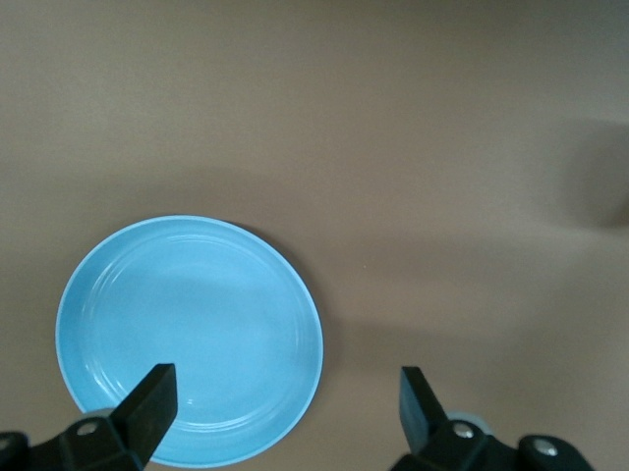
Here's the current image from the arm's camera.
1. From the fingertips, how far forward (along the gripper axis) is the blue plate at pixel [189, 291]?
132 mm
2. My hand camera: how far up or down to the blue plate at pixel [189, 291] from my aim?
2 mm up
